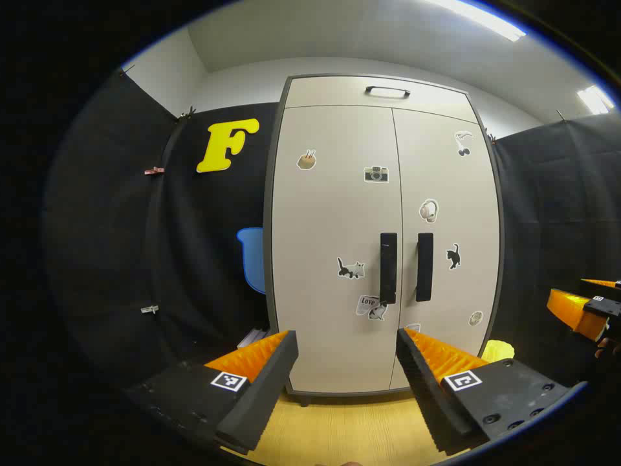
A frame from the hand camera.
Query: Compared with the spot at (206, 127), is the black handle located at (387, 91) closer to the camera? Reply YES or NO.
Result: YES
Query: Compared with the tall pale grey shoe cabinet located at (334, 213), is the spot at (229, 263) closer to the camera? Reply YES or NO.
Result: NO
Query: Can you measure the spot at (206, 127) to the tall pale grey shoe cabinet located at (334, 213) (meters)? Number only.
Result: 0.946
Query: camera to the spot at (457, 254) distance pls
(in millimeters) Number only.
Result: 343
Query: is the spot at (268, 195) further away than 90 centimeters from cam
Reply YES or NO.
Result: NO
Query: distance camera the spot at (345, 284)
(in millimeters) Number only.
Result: 383
